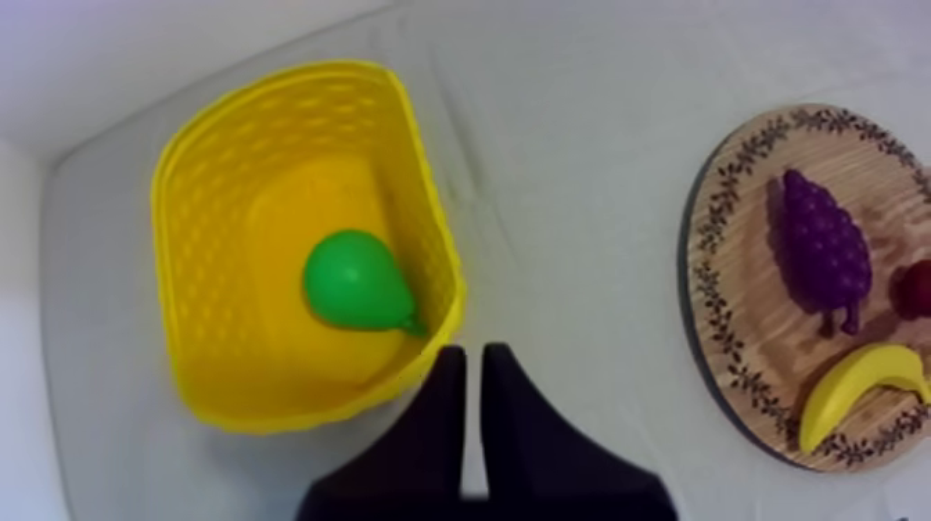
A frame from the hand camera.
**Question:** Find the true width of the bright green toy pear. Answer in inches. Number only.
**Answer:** 2.9

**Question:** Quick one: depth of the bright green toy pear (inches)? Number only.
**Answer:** 14.2

